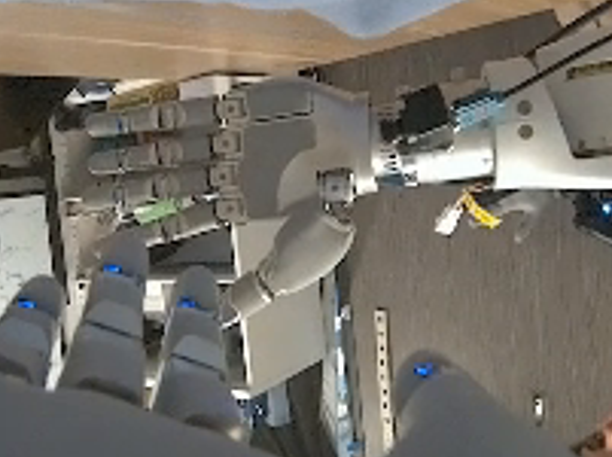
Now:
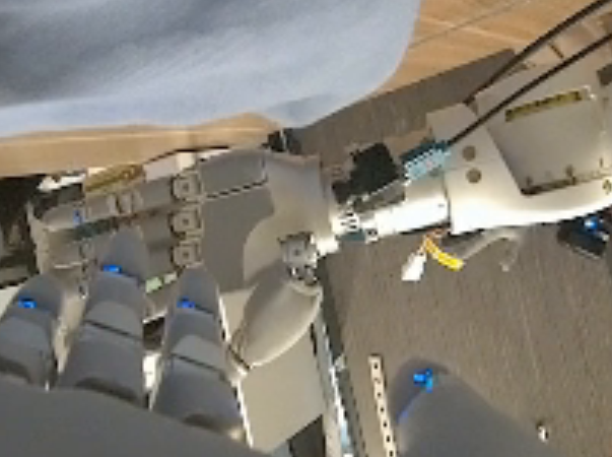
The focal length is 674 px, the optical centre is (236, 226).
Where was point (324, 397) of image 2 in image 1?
[325, 344]
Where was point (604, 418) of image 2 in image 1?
[598, 395]
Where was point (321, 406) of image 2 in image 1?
[322, 352]
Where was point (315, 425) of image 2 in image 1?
[314, 368]
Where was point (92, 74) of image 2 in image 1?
out of view
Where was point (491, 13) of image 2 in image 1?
out of view
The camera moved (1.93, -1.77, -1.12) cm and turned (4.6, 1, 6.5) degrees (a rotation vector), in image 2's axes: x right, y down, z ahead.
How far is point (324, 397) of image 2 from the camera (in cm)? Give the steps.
Same point in image 1: (325, 344)
Lens distortion: small, but non-square pixels can throw off triangulation
Depth ≈ 234.6 cm
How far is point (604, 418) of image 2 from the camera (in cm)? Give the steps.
Same point in image 1: (598, 395)
Lens distortion: small, but non-square pixels can throw off triangulation
Depth ≈ 184.6 cm
